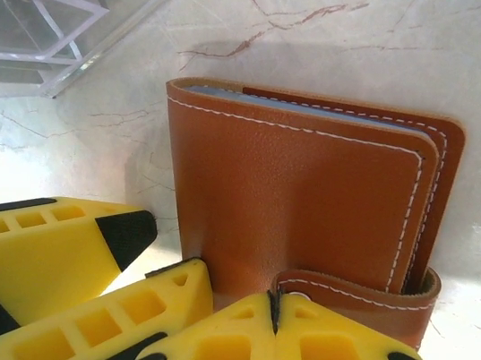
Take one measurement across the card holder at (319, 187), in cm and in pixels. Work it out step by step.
Actual size ≈ 7.5 cm
Opposite edges: (176, 187), (435, 232)
Size in the image = √((435 - 176)² + (232 - 187)²) = 263 px
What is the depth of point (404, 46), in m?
0.079
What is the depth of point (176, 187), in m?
0.112
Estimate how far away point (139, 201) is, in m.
0.145
